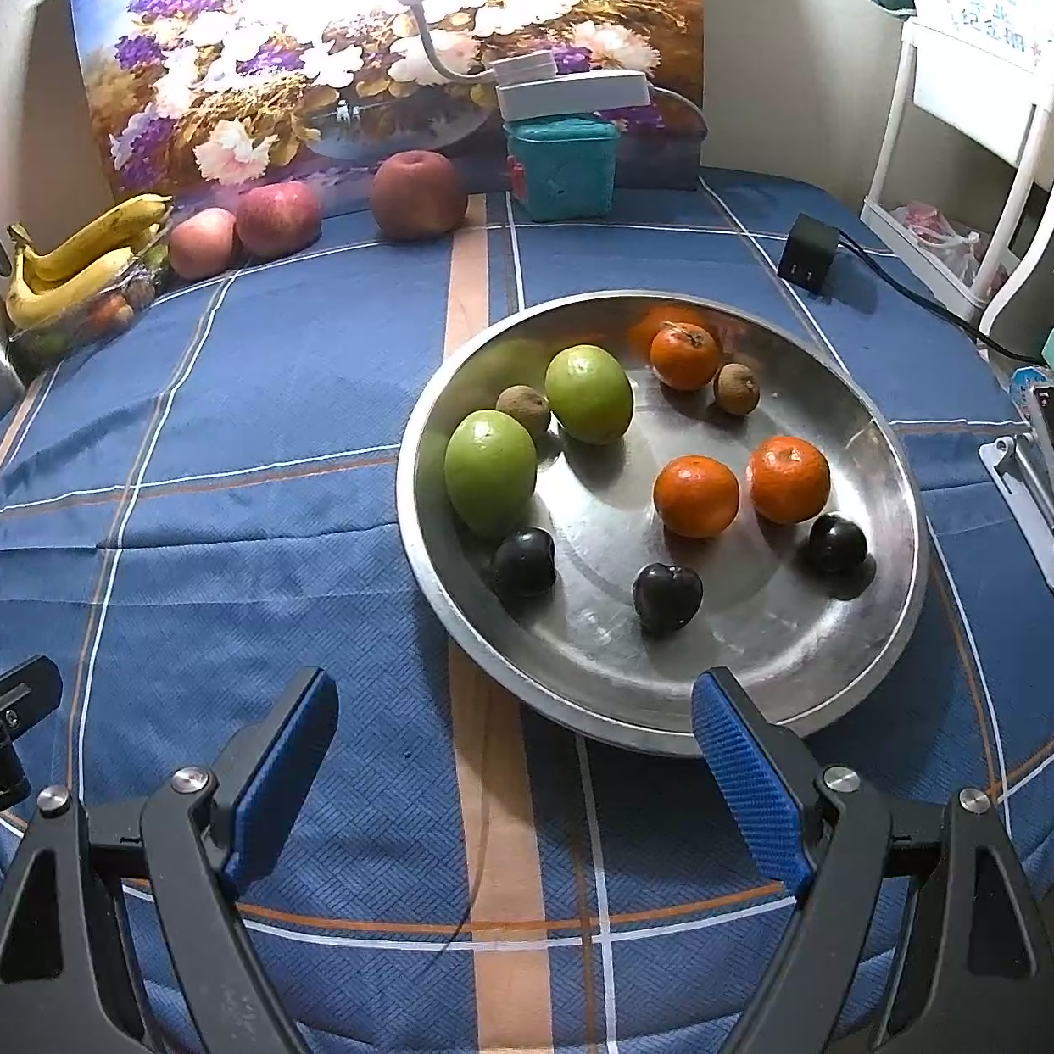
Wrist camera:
Operator: If a gripper carried one of them right in front of its camera, which would leave more of the scene visible, the metal tray at <807, 642> or the teal box at <562, 160>?
Robot: The teal box
Operator: If a hook dragged the metal tray at <807, 642> horizontally until it reached the nearer side edge of the picture, would it move right or left?
Robot: Right
